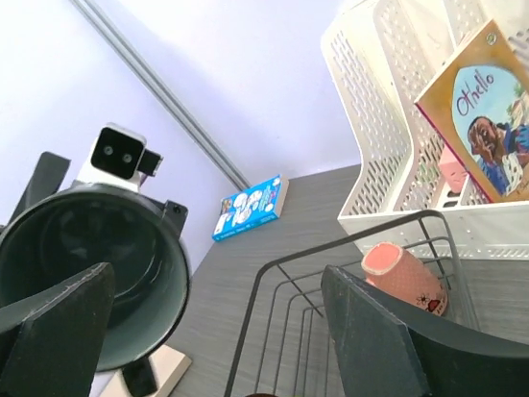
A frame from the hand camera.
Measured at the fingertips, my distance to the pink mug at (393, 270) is 29.1 centimeters.
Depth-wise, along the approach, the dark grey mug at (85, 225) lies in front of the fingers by 6.5 centimeters.
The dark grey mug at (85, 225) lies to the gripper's left.
